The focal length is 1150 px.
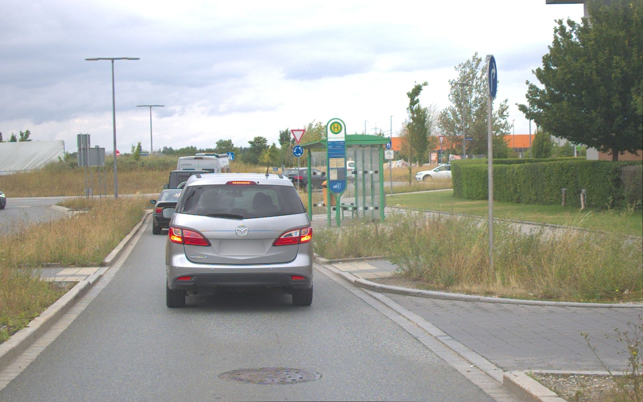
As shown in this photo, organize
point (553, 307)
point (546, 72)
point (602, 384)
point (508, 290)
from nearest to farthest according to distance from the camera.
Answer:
1. point (602, 384)
2. point (553, 307)
3. point (508, 290)
4. point (546, 72)

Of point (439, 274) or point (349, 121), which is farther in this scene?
point (349, 121)

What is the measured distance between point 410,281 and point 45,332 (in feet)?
21.7

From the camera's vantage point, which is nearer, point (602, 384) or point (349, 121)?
point (602, 384)

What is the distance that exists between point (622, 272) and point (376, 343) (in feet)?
14.8

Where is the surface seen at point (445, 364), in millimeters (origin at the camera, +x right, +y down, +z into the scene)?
(1031, 1359, 9379)

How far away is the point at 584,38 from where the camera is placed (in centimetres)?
3344

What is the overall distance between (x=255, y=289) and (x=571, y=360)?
14.1ft

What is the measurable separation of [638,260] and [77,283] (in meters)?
7.59

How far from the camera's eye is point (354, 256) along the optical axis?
20862 millimetres

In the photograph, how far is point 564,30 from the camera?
3332cm

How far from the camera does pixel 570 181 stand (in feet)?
119

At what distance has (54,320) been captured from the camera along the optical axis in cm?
1158

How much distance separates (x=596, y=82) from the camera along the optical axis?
1252 inches

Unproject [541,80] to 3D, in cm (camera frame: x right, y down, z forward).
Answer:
(659, -343, 3400)

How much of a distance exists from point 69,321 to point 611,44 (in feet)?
75.4

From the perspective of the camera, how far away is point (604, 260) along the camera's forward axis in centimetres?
1414

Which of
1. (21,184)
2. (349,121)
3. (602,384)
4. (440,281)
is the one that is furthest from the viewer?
(21,184)

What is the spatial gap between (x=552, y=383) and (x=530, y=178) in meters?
32.8

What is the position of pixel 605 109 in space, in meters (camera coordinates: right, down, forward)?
(7.96, -2.43, 31.88)

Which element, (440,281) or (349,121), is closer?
(440,281)

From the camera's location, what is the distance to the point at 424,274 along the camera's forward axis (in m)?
16.2

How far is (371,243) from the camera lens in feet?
69.4
